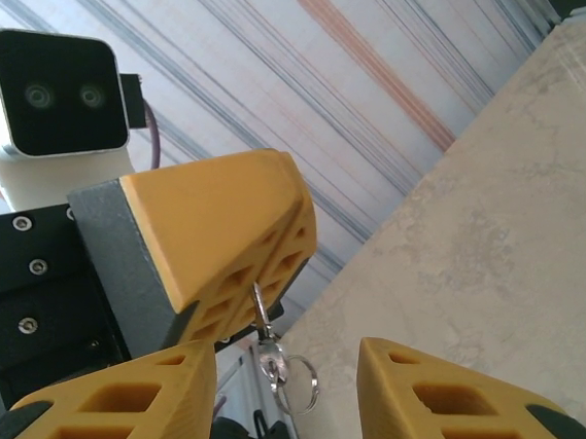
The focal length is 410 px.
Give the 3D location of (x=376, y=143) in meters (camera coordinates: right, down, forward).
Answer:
(0.145, -0.133, 0.708)

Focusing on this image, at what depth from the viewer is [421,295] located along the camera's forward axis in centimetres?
51.0

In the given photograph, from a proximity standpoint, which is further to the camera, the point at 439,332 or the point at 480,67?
the point at 480,67

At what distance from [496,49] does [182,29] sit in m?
0.53

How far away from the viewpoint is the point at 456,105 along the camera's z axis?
28.24 inches

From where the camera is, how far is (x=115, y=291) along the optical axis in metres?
0.11

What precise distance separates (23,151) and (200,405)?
0.344ft

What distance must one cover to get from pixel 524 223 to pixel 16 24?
70.1 cm

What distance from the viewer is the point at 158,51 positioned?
0.59 metres

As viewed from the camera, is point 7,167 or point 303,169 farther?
point 303,169

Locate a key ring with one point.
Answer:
[294,375]

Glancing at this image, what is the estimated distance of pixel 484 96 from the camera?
72.2 centimetres

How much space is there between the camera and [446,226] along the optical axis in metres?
0.55

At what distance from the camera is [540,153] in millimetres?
502

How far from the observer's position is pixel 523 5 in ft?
2.19

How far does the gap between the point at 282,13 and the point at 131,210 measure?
1.996 feet

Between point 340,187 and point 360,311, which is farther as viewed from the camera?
point 340,187

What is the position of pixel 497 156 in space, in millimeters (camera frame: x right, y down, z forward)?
(282, -87, 560)
